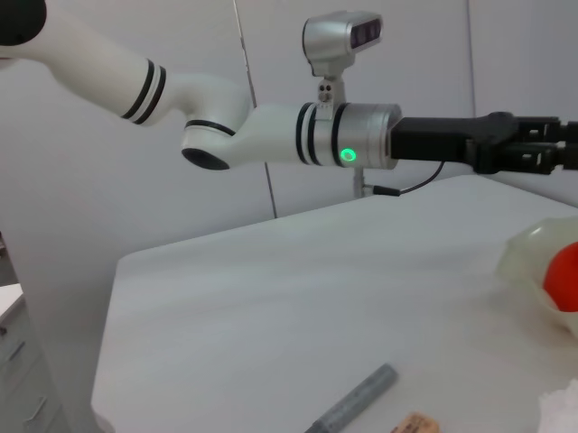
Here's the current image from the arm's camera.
* **the spot at (132, 329) depth estimate:** 23.2 inches
* **depth of the spot at (6, 102):** 30.0 inches
* **nearer to lens (the spot at (296, 375) / the spot at (108, 328)):** the spot at (296, 375)
